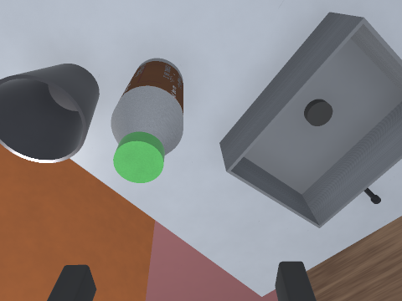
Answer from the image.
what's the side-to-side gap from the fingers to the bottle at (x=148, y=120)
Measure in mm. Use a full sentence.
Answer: The sideways correction needed to align the end effector with the bottle at (x=148, y=120) is 28 mm to the left.
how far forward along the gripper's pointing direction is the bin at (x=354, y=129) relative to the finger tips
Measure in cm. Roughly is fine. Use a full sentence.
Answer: The fingertips would draw even with the bin at (x=354, y=129) after a forward move of 25 cm.
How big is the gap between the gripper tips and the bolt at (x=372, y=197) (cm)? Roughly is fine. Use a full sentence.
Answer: The distance from the fingertips to the bolt at (x=372, y=197) is 39 cm.
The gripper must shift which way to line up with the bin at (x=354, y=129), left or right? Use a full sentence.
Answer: From the hand's current position, the bin at (x=354, y=129) is to the right.
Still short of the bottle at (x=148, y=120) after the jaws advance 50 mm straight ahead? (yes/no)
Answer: yes
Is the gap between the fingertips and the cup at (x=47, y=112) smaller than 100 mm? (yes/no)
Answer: no
